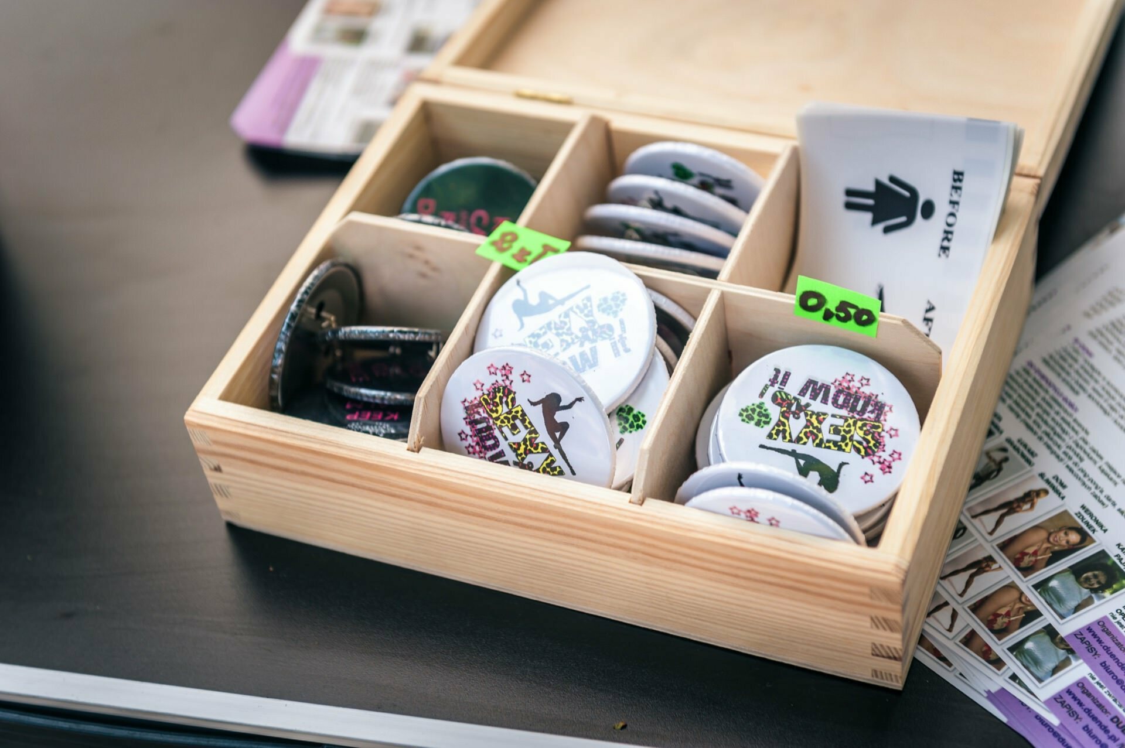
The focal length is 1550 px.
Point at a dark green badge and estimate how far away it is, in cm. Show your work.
Pixel: (473, 194)
Endpoints: (406, 198), (534, 189)
Span in pixels = sqrt((534 - 406)^2 + (198 - 189)^2) = 128 px
Actual span ≈ 5.0 cm
Depth = focal length * actual span / span in pixels = 1550 * 5.0 / 128 = 60.5 cm
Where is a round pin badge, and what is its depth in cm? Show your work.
Pixel: (821, 422)
Endpoints: (727, 393), (912, 449)
Span in pixels = sqrt((912 - 727)^2 + (449 - 393)^2) = 193 px
Actual span ≈ 6.2 cm
Depth = focal length * actual span / span in pixels = 1550 * 6.2 / 193 = 49.8 cm
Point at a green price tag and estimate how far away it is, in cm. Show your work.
Pixel: (520, 245)
Endpoints: (478, 246), (569, 246)
Span in pixels = 569 - 478 = 91 px
Actual span ≈ 3.2 cm
Depth = focal length * actual span / span in pixels = 1550 * 3.2 / 91 = 54.5 cm
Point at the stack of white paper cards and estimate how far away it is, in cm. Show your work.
Pixel: (902, 207)
Endpoints: (830, 103), (968, 304)
Span in pixels = sqrt((968 - 830)^2 + (304 - 103)^2) = 244 px
Actual span ≈ 8.6 cm
Depth = focal length * actual span / span in pixels = 1550 * 8.6 / 244 = 54.6 cm
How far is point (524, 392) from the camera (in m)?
0.50
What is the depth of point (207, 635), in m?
0.51
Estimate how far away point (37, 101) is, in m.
0.75
